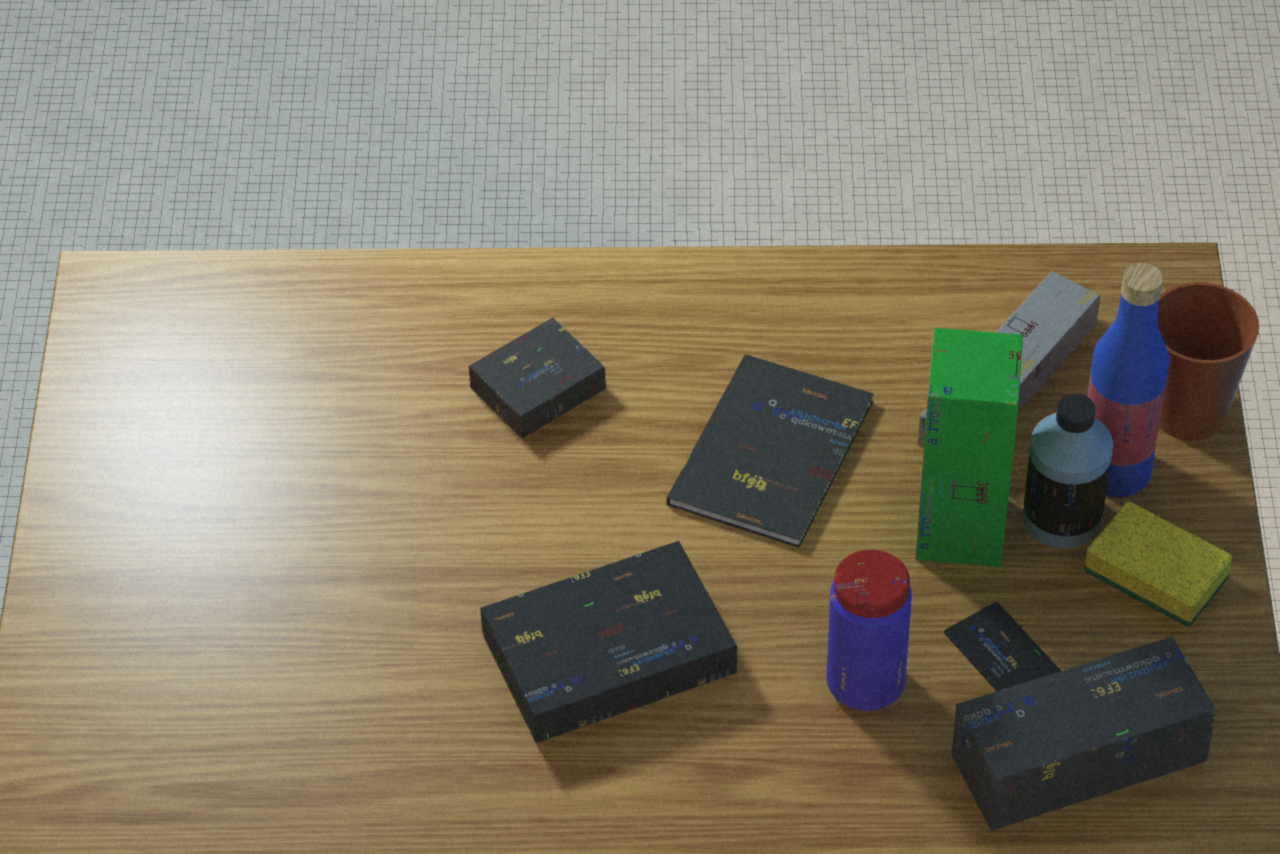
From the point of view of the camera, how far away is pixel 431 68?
4283 millimetres

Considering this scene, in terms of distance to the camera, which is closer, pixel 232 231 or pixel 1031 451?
pixel 1031 451

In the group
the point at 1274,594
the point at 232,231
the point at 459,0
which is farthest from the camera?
the point at 459,0

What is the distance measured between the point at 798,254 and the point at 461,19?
153.3cm

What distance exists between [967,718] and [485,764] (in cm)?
37.2

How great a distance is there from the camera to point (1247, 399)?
3.895 m

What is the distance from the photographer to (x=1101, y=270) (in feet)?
9.471

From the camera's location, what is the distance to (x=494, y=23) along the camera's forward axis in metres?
4.336

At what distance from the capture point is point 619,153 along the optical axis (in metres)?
4.176

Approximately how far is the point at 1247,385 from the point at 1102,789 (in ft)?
4.817

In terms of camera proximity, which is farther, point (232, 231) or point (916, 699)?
point (232, 231)

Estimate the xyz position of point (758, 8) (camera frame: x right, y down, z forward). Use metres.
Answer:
(0.155, -0.547, 4.348)

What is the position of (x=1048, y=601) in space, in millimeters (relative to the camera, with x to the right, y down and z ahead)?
(326, 139, 2652)

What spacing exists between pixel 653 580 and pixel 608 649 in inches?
3.00

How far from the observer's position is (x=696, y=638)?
2588 millimetres

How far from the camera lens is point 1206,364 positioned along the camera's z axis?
8.753ft

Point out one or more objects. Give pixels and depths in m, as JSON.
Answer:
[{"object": "bottle", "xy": [1131, 380], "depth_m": 2.614}, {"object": "book", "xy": [770, 450], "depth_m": 2.746}]

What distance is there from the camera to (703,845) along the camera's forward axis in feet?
8.222
